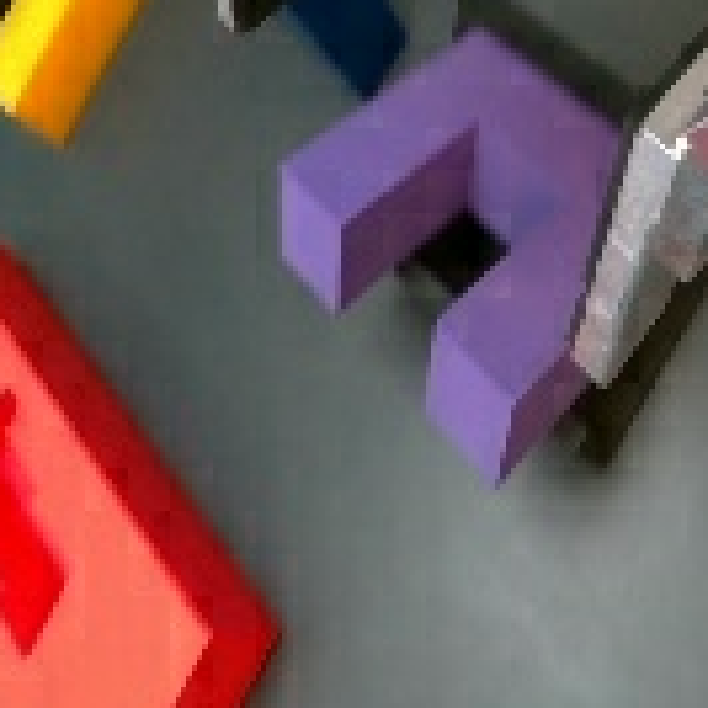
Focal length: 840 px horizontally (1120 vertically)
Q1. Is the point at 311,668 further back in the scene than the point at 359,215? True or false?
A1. true

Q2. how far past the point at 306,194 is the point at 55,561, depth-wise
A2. 5.2 inches

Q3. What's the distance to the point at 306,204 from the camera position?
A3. 10.5 inches

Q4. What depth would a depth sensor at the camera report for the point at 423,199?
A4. 11.2 inches

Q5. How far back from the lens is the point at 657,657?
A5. 11.3 inches

